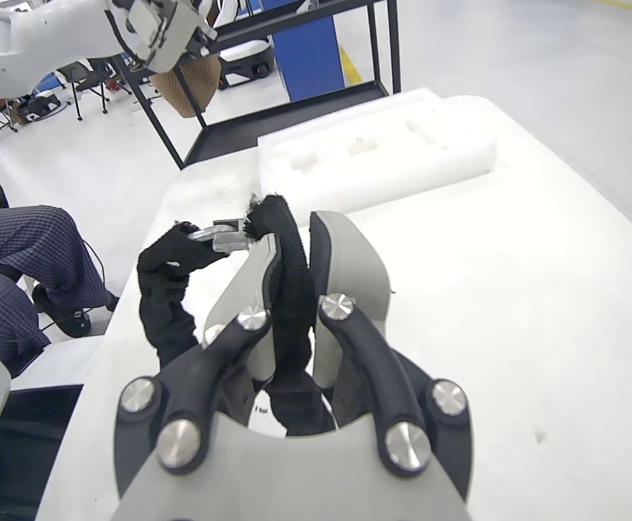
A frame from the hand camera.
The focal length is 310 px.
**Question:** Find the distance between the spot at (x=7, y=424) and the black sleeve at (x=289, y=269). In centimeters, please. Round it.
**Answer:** 82 centimetres

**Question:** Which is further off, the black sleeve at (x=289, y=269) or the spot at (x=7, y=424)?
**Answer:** the spot at (x=7, y=424)

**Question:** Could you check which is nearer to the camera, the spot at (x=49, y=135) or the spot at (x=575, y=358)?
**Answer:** the spot at (x=575, y=358)

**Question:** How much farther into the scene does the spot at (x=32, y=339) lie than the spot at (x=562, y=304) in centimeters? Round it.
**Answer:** 47 centimetres

